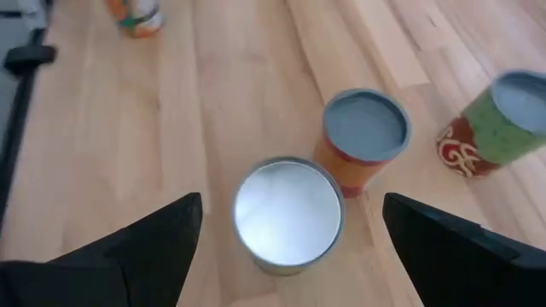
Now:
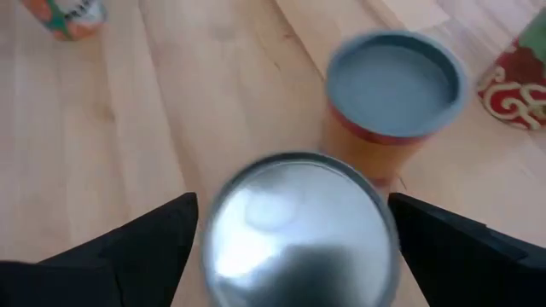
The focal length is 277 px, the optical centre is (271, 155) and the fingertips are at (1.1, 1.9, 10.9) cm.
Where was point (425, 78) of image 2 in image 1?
[388, 124]
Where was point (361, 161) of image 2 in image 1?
[339, 173]
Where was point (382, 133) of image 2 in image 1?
[353, 156]
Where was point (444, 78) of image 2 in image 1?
[399, 126]
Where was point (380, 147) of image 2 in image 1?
[351, 166]
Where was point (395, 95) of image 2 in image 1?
[366, 132]
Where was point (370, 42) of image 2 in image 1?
[355, 95]
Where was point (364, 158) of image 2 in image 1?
[341, 171]
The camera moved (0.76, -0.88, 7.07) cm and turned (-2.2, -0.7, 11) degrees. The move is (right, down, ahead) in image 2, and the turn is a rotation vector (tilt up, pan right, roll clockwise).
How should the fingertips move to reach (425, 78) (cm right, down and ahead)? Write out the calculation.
Same point in image 1: (388, 124)
Lens distortion: small
With the camera's turn undone = (388, 124) rotated by (2.2, 0.7, -11) degrees = (384, 91)
Shift in x = 384 - 425 = -41 px
Pixels from centre = 384 - 271 = 113 px
Depth = (focal length × move right - pixels from centre × move ahead) / shift = (277 × 0.76 - 113 × 7.07) / (-41) = (210.52 - 798.91) / (-41) = -588.39 / (-41) = 14.4 cm
Right of the camera = (x - centre x) × depth / focal length = (425 - 271) × 14.4 / 277 = 8.0 cm
Down from the camera = (y - centre y) × depth / focal length = (78 - 155) × 14.4 / 277 = -4.0 cm
From the fingertips = (right, down, depth) - fingertips = (8.0, -4.0, 14.4) - (1.1, 1.9, 10.9) = (6.9, -5.9, 3.5) cm
Between the fingers? no
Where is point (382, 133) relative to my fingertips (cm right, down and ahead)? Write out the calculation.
Same point in image 1: (353, 156)
Lens distortion: small
With the camera's turn undone = (353, 156) rotated by (2.2, 0.7, -11) degrees = (354, 129)
Shift in x = 354 - 382 = -28 px
Pixels from centre = 354 - 271 = 83 px
Depth = (focal length × move right - pixels from centre × move ahead) / shift = (277 × 0.76 - 83 × 7.07) / (-28) = (210.52 - 586.81) / (-28) = -376.29 / (-28) = 13.4 cm
Right of the camera = (x - centre x) × depth / focal length = (382 - 271) × 13.4 / 277 = 5.4 cm
Down from the camera = (y - centre y) × depth / focal length = (133 - 155) × 13.4 / 277 = -1.1 cm
From the fingertips = (right, down, depth) - fingertips = (5.4, -1.1, 13.4) - (1.1, 1.9, 10.9) = (4.3, -3.0, 2.5) cm
Between the fingers? no
